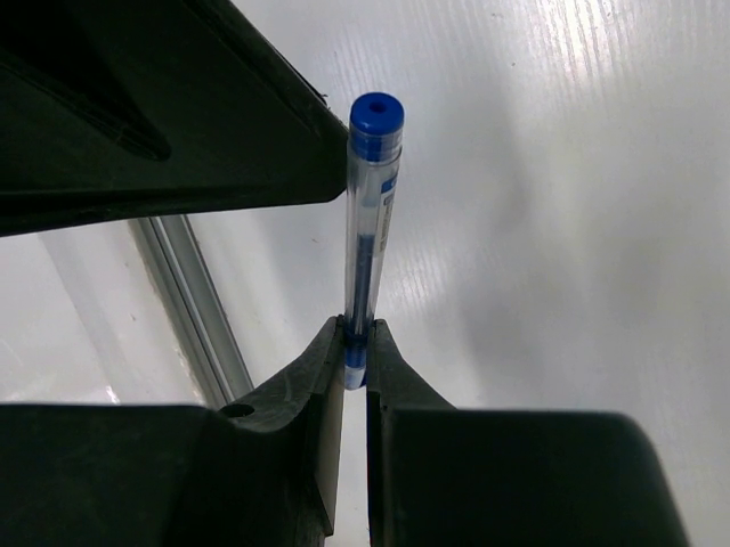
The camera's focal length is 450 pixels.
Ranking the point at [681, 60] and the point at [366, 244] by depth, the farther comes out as the point at [681, 60].
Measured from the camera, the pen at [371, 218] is 3.5 inches away.
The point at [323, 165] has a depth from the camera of 3.2 inches.
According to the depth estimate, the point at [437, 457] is 1.2 inches from the camera.
